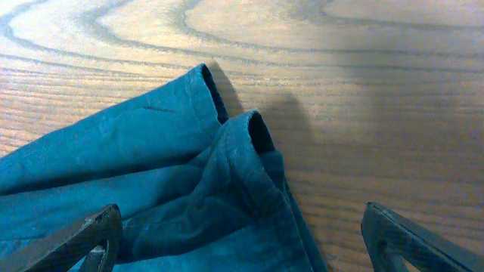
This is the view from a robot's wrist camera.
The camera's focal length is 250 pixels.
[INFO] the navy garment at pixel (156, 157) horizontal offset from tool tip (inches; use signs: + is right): -2.2
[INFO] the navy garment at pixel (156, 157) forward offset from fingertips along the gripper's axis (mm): 72
